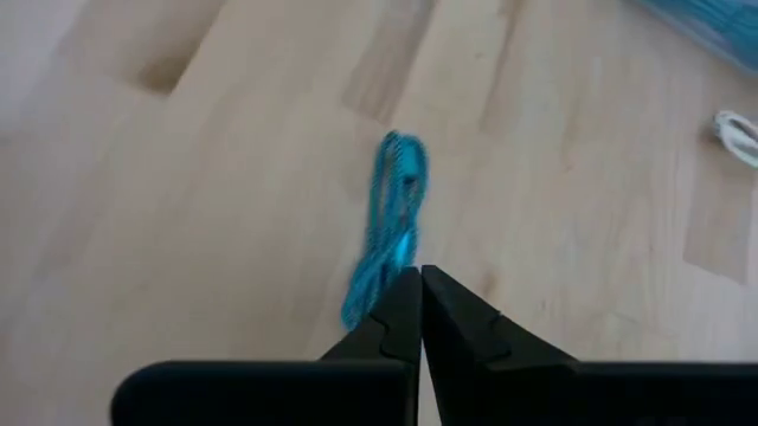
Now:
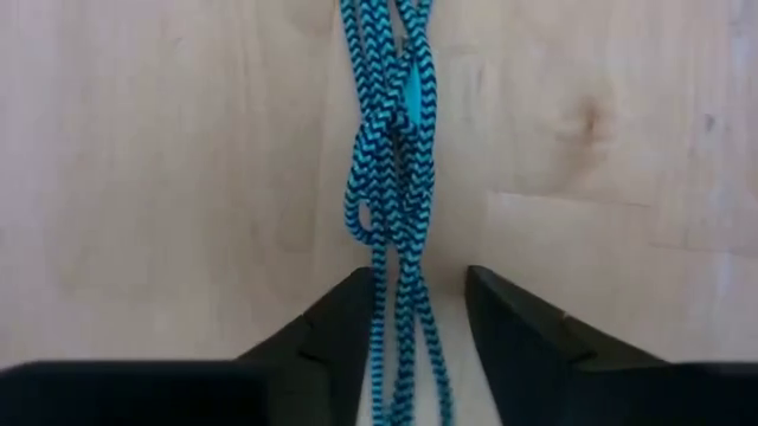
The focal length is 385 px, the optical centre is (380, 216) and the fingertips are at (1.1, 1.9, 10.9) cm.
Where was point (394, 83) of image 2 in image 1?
[394, 240]
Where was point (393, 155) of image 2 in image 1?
[380, 279]
